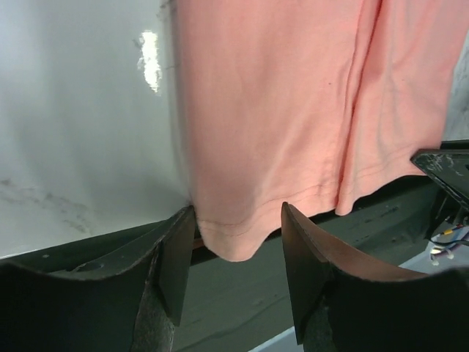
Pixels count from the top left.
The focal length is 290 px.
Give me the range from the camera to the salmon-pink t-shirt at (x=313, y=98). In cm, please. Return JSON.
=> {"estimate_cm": 16.0}
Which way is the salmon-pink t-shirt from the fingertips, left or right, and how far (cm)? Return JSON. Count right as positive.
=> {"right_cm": 4.4}
